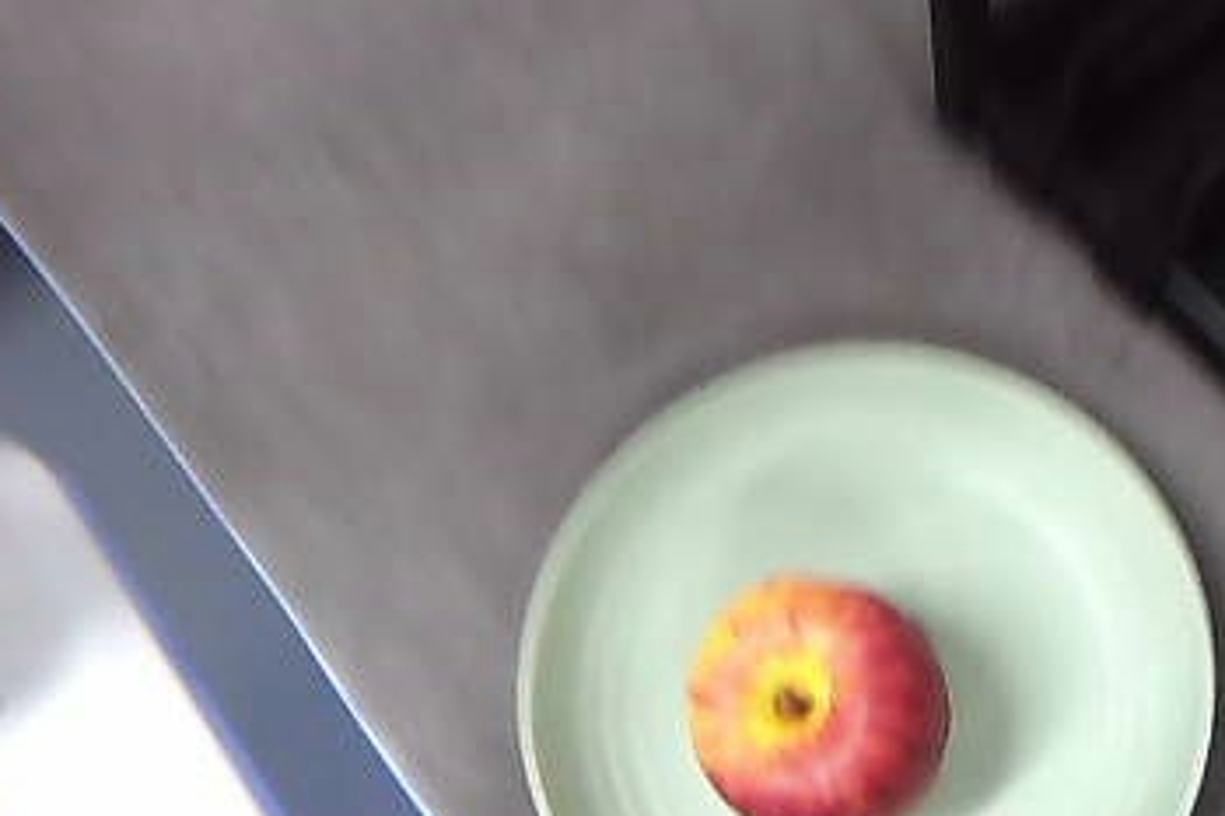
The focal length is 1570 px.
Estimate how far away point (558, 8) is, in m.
0.553
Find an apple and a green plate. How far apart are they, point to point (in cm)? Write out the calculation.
Apple: pixel (813, 688), depth ≈ 41.0 cm
Green plate: pixel (908, 471), depth ≈ 48.6 cm
Difference in the image plane ≈ 7.1 cm
Depth difference = 48.6 - 41.0 = 7.6 cm
Distance = √(difference in the image plane² + depth difference²) = √(7.1² + 7.6²) = 10.4 cm
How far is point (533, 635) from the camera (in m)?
0.465
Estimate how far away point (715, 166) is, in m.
0.530
